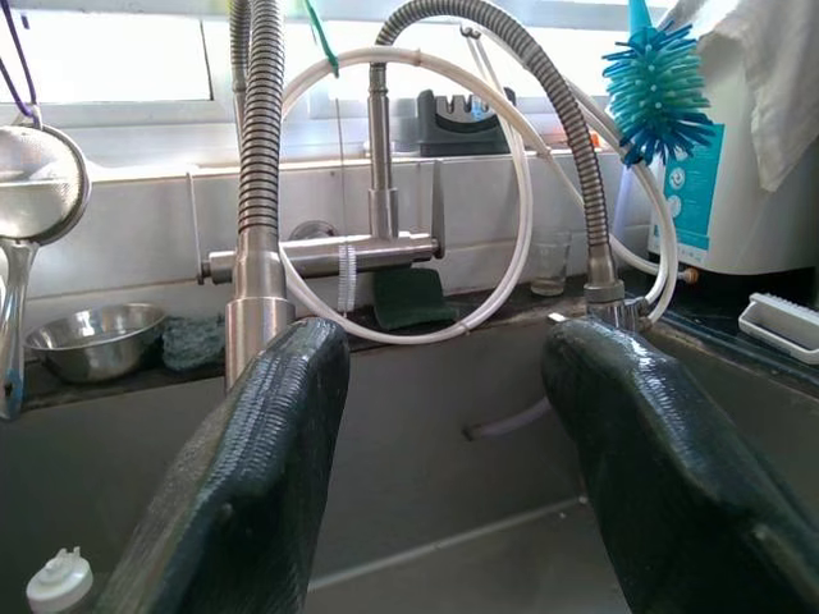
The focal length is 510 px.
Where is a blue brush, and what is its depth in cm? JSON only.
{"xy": [655, 88], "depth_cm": 32.6}
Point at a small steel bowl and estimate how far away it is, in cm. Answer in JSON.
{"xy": [100, 344], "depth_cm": 33.9}
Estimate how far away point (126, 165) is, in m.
0.415
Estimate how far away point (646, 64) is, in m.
0.329
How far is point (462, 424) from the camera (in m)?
0.458
